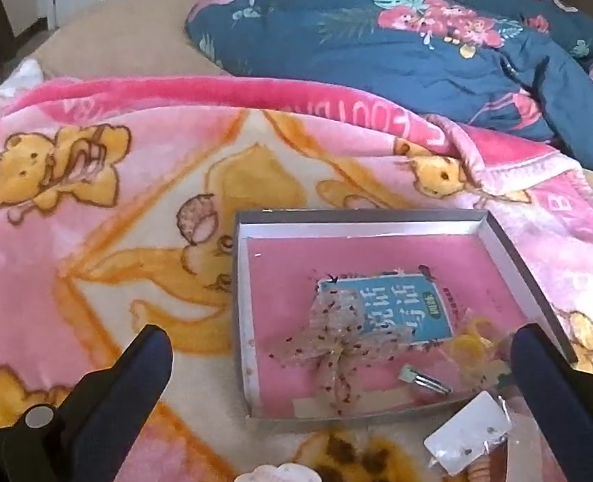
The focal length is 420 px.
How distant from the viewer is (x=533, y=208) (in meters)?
0.55

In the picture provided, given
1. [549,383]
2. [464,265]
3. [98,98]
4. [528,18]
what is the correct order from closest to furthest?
[549,383]
[464,265]
[98,98]
[528,18]

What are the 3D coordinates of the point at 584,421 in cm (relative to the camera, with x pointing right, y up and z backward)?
(5.7, -3.8, -6.4)

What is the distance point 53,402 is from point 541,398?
0.34 m

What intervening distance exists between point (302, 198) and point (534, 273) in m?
0.30

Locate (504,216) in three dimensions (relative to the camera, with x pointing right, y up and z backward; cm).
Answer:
(27.6, 3.0, -50.8)

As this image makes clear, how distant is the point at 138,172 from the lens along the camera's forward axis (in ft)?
1.67

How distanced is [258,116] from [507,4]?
2.903 ft

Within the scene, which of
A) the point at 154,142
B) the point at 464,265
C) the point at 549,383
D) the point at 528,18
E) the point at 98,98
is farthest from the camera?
the point at 528,18

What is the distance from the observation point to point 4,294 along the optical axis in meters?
0.34

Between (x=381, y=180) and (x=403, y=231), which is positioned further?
(x=381, y=180)

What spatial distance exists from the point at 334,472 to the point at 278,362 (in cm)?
10.5

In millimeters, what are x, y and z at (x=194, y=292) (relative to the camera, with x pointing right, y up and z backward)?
(-98, -49, -392)

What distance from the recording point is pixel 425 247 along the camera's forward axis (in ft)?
1.53

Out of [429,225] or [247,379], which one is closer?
[247,379]

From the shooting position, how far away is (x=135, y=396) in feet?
0.29

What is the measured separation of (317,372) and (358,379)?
0.115ft

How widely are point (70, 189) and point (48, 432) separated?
46.3cm

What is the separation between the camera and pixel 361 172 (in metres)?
0.55

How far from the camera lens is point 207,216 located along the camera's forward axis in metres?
0.47

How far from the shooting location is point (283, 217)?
0.44 m

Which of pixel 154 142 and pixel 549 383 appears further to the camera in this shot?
pixel 154 142

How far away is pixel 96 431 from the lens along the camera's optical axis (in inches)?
2.84
